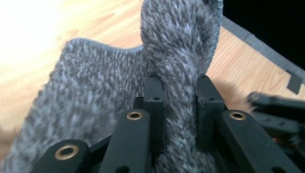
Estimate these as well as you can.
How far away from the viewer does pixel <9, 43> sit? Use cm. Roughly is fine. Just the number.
26

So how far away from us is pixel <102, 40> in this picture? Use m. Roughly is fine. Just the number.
0.29

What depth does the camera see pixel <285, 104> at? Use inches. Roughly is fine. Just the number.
5

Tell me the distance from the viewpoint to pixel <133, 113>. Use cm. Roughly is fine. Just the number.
8

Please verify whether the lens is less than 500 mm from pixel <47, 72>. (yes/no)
Yes

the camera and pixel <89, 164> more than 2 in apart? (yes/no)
Yes

